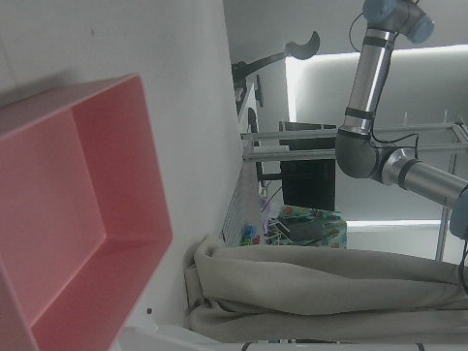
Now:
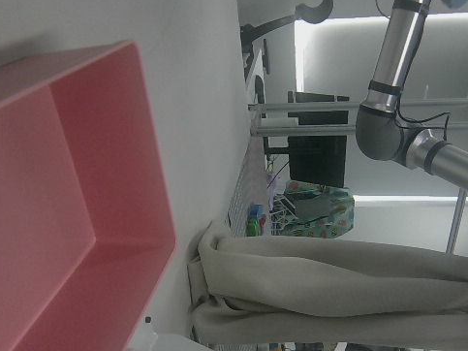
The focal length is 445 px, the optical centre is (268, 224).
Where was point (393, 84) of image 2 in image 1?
[367, 110]
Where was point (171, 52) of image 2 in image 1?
[169, 85]
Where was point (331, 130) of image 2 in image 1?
[319, 154]
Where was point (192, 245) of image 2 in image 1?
[188, 254]
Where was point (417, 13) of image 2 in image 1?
[383, 48]
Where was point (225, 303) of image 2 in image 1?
[218, 305]
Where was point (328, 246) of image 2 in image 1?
[311, 253]
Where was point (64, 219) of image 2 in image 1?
[81, 216]
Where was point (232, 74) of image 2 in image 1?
[224, 104]
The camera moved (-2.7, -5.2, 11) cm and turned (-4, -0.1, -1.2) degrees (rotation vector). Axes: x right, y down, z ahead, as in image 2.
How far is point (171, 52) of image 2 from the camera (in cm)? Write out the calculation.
Match in image 1: (169, 85)
Lens distortion: small
With the camera's turn undone = (169, 85) rotated by (4, 0.1, 1.2) degrees = (171, 48)
Disparity in y = 48 - 52 = -4 px, too small to triangulate
Estimated depth: about 81.8 cm
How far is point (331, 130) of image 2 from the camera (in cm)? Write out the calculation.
Match in image 1: (319, 154)
Lens distortion: small
With the camera's turn undone = (319, 154) rotated by (4, 0.1, 1.2) degrees = (322, 123)
Disparity in x = 322 - 331 = -9 px, too small to triangulate
Estimated depth: about 163.9 cm
